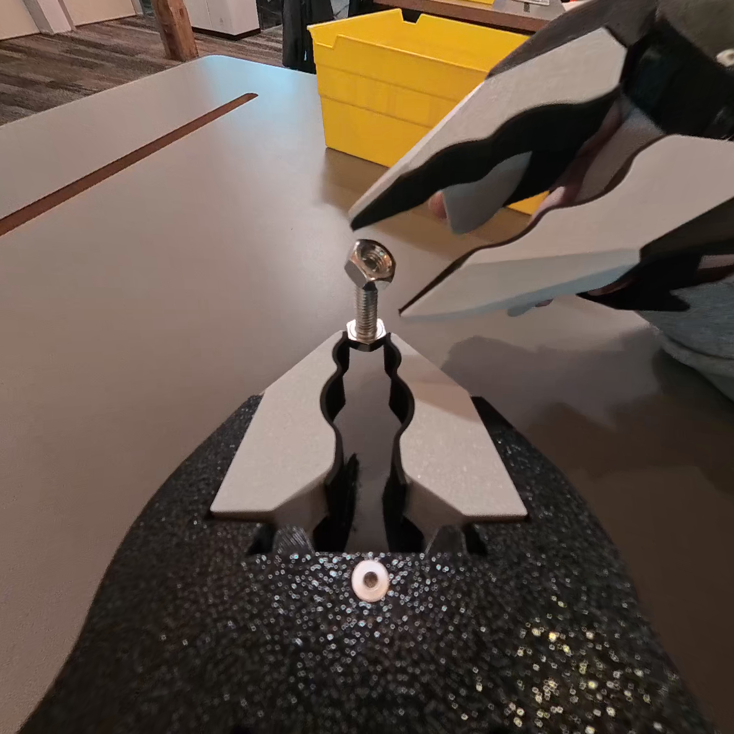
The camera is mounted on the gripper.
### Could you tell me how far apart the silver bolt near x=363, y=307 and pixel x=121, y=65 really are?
151.5 in.

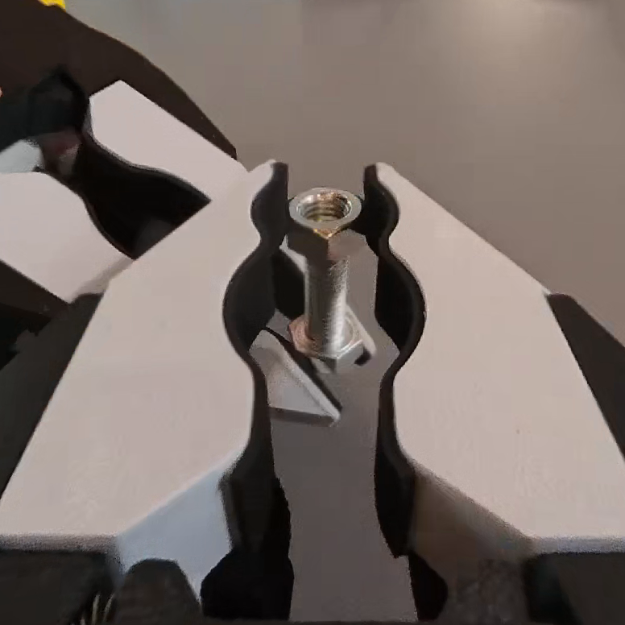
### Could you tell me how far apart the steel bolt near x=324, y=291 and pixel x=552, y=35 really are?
9.8 in.

